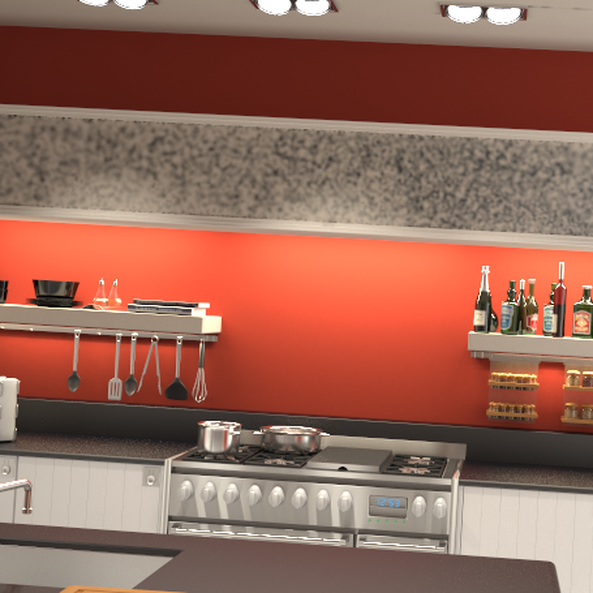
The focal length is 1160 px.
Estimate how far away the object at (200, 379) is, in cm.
594.1
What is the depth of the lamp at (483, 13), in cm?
480.4
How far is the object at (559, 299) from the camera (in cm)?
566.1
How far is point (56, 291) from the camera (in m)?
5.824
